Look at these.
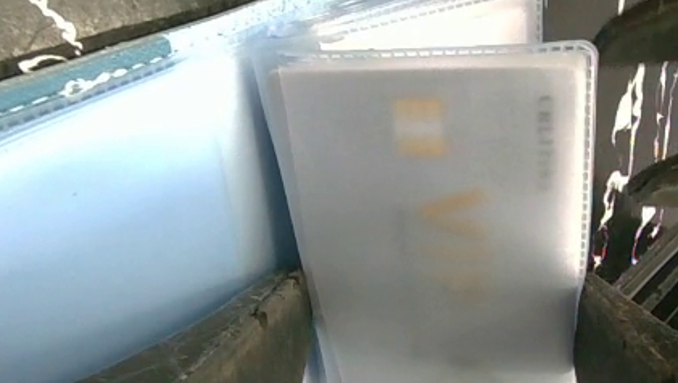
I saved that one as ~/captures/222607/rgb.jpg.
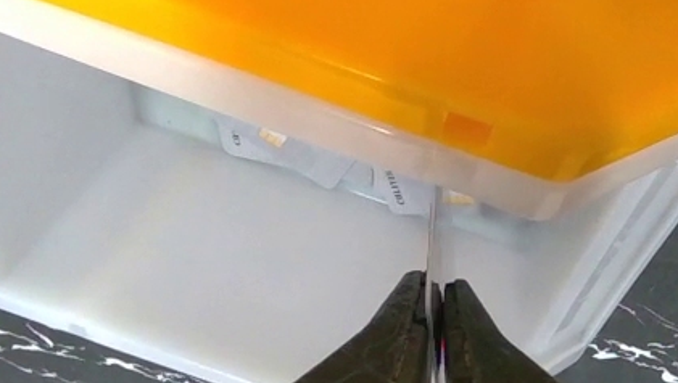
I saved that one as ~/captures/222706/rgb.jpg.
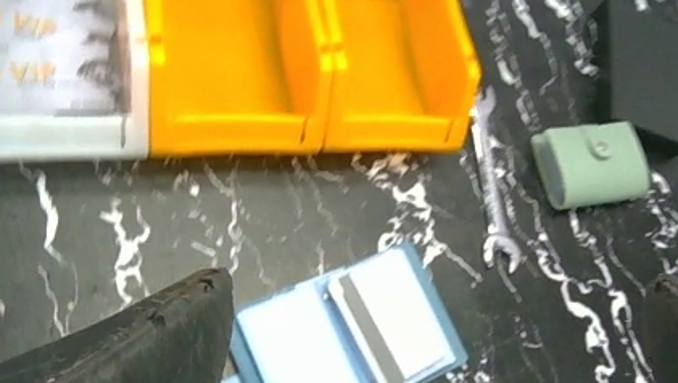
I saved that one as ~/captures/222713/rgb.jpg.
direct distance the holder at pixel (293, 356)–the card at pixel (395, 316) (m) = 0.079
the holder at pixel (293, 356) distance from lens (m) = 0.482
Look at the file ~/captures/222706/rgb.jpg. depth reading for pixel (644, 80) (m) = 0.108
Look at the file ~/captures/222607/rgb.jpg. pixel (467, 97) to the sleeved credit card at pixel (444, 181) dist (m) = 0.016
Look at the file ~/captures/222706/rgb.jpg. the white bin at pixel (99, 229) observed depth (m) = 0.223
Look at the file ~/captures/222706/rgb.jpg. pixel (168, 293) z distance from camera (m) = 0.212
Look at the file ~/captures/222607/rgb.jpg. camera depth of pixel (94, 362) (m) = 0.115
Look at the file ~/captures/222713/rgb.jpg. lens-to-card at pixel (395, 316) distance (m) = 0.509
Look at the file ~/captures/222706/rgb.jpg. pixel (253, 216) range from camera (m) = 0.233
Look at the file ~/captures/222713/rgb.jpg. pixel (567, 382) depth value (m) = 0.549
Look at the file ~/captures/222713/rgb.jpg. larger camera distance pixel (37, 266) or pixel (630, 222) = pixel (630, 222)
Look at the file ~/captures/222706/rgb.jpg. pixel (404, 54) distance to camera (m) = 0.106
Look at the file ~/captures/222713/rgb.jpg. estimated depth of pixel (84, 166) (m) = 0.502
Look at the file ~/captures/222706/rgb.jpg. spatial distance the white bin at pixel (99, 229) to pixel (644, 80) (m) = 0.169
